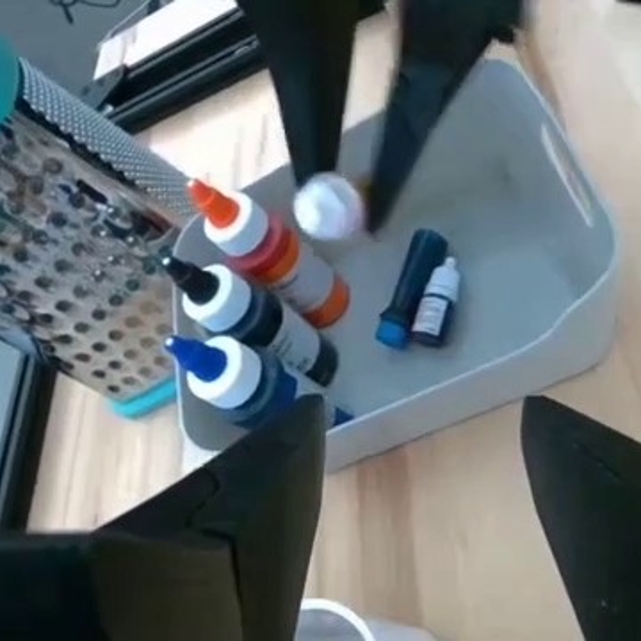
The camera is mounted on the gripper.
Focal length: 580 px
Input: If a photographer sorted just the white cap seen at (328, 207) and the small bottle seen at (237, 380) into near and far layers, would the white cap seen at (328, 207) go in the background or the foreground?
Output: The foreground
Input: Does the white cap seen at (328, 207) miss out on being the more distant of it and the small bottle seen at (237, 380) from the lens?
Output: Yes
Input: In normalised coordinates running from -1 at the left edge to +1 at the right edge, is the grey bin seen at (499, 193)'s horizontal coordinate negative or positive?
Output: Positive
